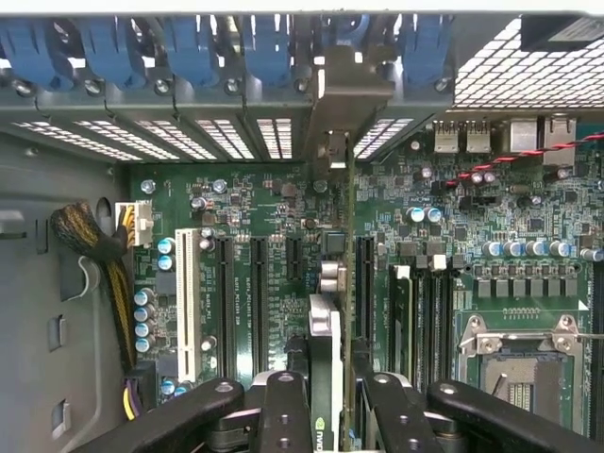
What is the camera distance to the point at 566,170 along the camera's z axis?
0.676 feet

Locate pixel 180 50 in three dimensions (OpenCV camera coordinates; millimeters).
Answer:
(-30, -46, 93)

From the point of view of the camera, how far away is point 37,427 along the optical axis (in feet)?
0.48

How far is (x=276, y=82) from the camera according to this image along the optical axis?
0.10 meters

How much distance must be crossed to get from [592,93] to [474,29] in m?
0.10

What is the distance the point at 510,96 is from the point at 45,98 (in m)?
0.18

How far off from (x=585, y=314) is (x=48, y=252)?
289 millimetres

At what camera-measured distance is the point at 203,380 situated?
0.715ft

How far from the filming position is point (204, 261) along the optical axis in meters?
0.22

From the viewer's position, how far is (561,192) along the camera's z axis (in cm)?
21.9

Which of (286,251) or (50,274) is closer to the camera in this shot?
(50,274)

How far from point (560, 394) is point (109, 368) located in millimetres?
263

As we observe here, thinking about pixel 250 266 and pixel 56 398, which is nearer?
pixel 56 398

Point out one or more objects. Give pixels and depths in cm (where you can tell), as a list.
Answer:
- green motherboard (265, 274): 21.7 cm
- gpu (342, 284)

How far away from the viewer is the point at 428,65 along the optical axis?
98mm

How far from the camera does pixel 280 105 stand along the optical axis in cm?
11.0

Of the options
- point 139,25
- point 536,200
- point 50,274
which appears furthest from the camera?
point 536,200

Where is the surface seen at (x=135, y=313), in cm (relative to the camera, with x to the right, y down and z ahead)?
(-9.4, 4.7, 21.0)
